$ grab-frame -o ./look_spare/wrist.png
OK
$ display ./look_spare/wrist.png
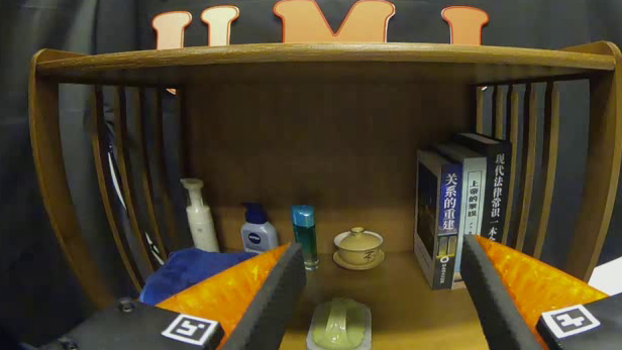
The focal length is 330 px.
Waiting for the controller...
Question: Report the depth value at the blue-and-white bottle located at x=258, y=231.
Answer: 0.558 m

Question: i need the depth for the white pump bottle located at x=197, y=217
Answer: 0.559 m

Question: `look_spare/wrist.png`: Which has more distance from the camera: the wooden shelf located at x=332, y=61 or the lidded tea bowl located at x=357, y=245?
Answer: the lidded tea bowl

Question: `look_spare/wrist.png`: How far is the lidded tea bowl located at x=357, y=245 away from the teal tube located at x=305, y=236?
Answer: 0.088 m

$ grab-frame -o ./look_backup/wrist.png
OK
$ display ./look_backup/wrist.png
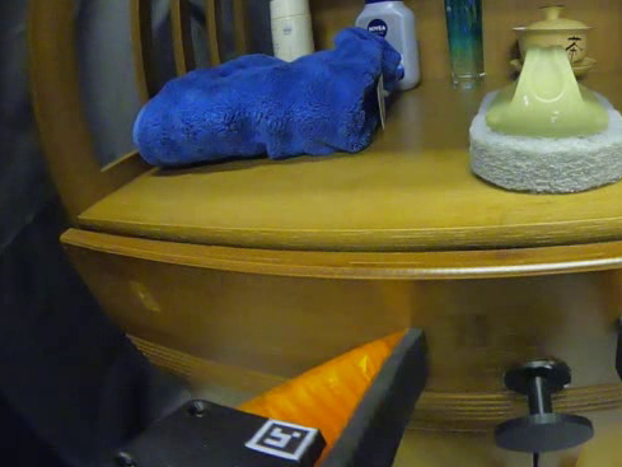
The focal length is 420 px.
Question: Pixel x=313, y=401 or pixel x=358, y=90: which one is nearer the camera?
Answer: pixel x=313, y=401

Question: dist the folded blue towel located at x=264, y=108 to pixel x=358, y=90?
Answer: 0.056 m

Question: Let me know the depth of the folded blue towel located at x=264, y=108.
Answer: 0.232 m

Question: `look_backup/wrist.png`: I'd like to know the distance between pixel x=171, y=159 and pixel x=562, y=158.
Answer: 0.239 m

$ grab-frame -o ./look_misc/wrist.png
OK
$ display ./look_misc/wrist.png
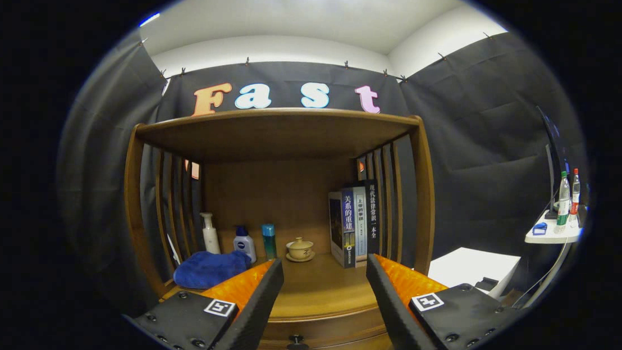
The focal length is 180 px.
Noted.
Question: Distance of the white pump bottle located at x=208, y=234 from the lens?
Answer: 0.463 m

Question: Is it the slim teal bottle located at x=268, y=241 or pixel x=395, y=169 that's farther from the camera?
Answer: the slim teal bottle located at x=268, y=241

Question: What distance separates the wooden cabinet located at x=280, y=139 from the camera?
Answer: 0.382 m

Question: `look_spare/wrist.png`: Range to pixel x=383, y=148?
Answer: 0.574 m

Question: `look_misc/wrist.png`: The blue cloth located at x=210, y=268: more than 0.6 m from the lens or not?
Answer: no

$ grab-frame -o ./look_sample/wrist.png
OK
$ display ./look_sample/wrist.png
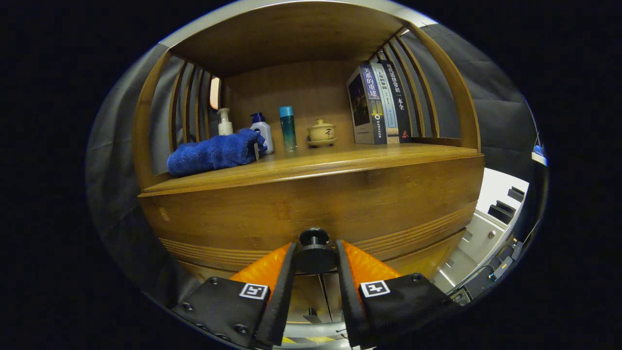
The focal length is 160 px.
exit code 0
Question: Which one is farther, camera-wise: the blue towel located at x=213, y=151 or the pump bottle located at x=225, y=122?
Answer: the pump bottle

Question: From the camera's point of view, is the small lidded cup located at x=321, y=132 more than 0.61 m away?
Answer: no

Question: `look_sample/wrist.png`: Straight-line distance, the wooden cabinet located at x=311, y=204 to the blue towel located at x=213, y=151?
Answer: 0.182 m

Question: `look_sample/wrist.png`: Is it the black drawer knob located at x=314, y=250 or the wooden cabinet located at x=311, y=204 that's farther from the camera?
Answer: the wooden cabinet

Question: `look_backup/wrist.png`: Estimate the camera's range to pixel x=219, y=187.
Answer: 0.244 m

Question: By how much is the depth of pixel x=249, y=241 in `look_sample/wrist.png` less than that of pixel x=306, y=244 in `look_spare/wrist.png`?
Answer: 0.406 m

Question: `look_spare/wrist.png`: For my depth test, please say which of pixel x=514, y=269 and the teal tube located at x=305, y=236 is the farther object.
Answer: the teal tube located at x=305, y=236

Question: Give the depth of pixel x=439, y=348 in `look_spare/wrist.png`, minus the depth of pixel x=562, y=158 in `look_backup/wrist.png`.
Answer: 0.201 m

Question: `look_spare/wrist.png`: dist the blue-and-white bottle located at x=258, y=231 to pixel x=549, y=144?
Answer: 0.464 m

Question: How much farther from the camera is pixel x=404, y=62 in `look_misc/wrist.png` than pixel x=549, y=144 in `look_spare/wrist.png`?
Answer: 1.113 m

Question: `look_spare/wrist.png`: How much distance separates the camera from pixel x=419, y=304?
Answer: 0.437 m

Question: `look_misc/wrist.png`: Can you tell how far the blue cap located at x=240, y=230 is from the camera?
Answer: 0.492 m

